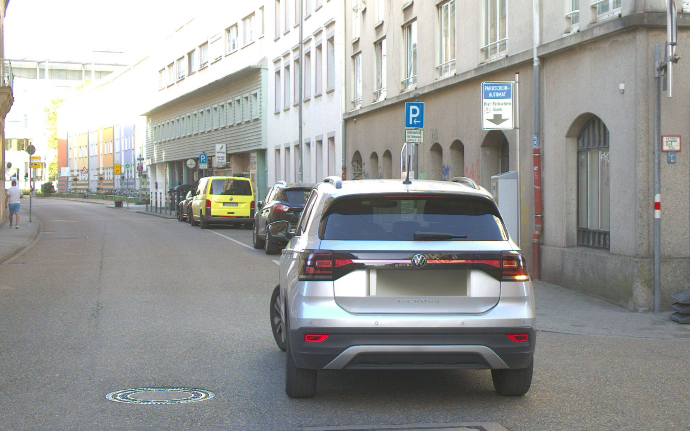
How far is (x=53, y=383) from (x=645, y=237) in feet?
27.9

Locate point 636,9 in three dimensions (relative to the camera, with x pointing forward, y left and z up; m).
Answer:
(15.56, -3.72, 2.54)

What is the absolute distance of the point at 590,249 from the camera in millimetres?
17552

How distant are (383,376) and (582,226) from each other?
10.5 metres

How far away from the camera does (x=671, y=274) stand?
49.6ft

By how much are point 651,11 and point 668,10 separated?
235 mm

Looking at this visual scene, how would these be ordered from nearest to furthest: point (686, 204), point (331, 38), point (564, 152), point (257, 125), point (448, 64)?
point (686, 204)
point (564, 152)
point (448, 64)
point (331, 38)
point (257, 125)

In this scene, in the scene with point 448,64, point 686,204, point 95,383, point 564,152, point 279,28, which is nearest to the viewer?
point 95,383

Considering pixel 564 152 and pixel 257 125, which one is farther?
pixel 257 125

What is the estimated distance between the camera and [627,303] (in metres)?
15.9

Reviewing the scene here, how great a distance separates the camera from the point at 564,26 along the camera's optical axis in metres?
18.3

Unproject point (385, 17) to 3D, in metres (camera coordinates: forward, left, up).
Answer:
(32.09, -1.12, 5.01)

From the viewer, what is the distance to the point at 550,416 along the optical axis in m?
8.18

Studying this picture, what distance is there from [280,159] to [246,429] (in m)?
44.0

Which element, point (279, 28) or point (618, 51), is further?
point (279, 28)

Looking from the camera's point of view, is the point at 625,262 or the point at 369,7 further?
the point at 369,7

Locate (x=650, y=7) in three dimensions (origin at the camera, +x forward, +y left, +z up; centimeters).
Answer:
(1510, -378, 248)

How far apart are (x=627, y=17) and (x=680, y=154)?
6.72ft

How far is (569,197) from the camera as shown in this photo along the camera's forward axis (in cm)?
1816

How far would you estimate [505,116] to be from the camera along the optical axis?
63.3 ft

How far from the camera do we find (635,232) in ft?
51.6

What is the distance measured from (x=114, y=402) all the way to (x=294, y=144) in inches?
1562

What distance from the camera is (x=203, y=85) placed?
70144mm
